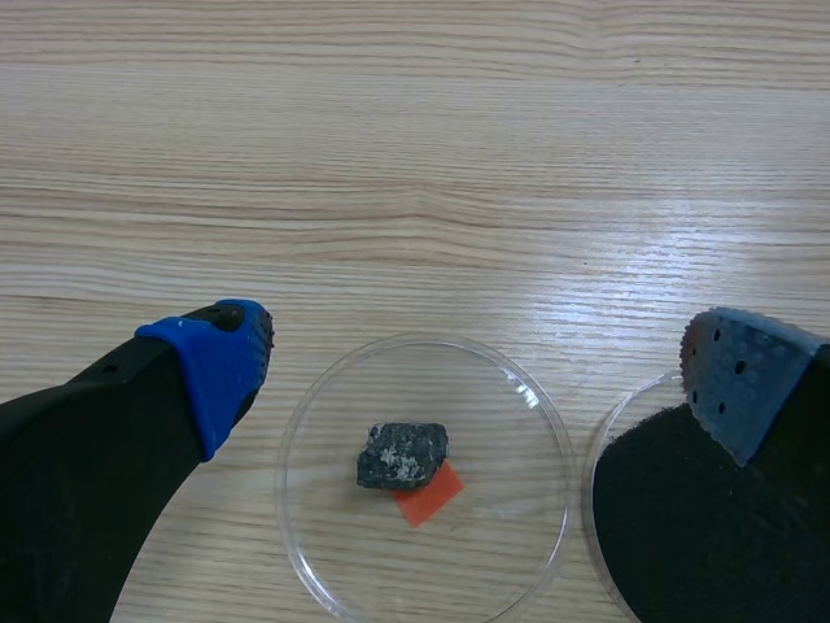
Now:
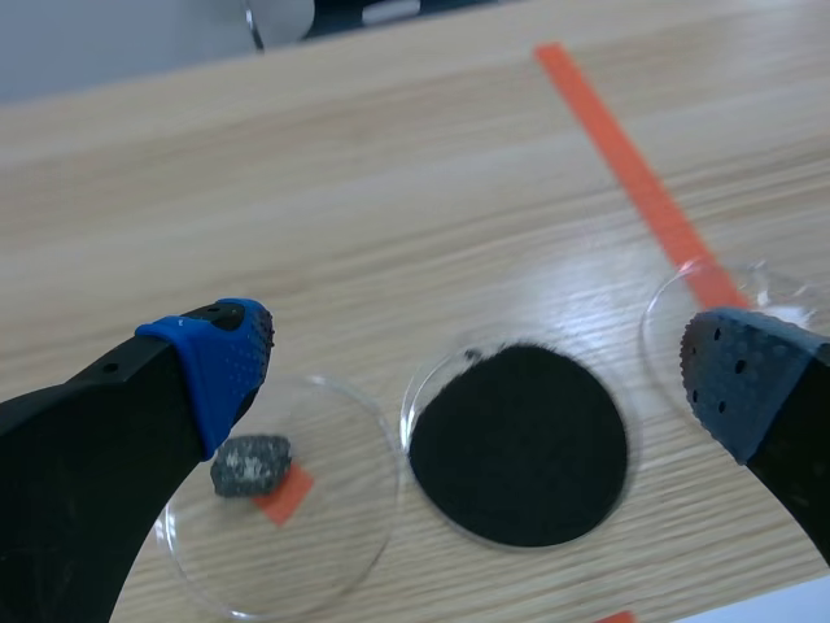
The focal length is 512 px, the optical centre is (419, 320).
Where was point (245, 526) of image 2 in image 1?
[374, 513]
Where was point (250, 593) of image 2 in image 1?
[368, 595]
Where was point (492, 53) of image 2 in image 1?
out of view
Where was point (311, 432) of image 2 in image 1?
[471, 424]
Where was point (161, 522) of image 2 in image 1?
[280, 476]
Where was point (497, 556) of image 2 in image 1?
out of view
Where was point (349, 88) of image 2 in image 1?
out of view
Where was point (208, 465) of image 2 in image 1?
[342, 425]
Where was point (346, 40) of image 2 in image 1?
out of view
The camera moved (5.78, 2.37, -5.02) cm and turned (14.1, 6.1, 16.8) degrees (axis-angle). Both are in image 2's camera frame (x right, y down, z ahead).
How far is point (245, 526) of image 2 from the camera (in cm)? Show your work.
Same point in image 1: (374, 513)
Lens distortion: small
Corrected for the turn = (374, 513) rotated by (-14.1, -6.1, -16.8) degrees = (396, 691)
Shift in y = 691 - 526 = 165 px
Pixels from centre = 691 - 320 = 371 px
Depth = (focal length × move down - pixels from centre × move ahead) / shift = (512 × 2.37 - 371 × (-5.02)) / 165 = (1213.44 - (-1862.42)) / 165 = 3075.86 / 165 = 18.6 cm
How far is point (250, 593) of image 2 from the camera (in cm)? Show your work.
Same point in image 1: (368, 595)
Lens distortion: small
Corrected for the turn = (368, 595) rotated by (-14.1, -6.1, -16.8) degrees = (417, 801)
Shift in y = 801 - 593 = 208 px
Pixels from centre = 801 - 320 = 481 px
Depth = (focal length × move down - pixels from centre × move ahead) / shift = (512 × 2.37 - 481 × (-5.02)) / 208 = (1213.44 - (-2414.62)) / 208 = 3628.06 / 208 = 17.4 cm
